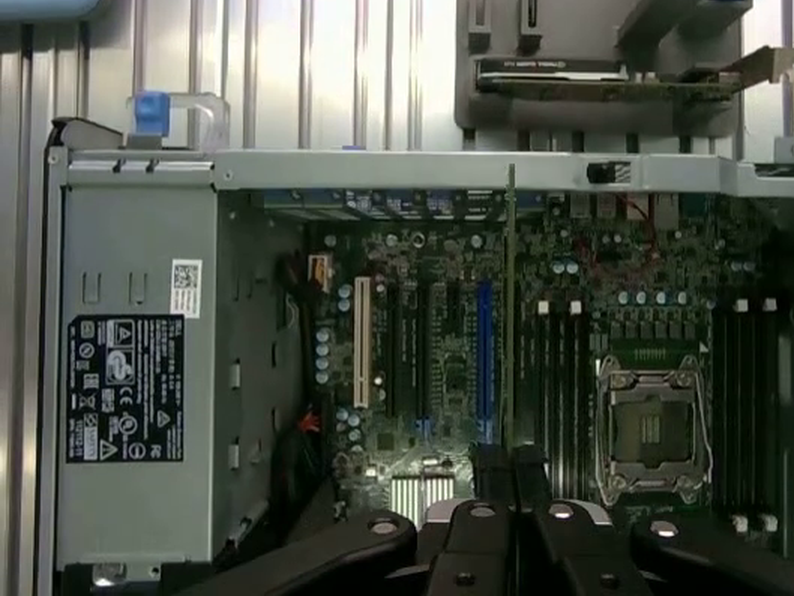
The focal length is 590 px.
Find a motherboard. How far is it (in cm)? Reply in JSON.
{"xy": [592, 326], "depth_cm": 40.7}
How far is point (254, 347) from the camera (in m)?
0.311
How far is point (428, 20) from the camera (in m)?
0.429
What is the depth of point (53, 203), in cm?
25.3
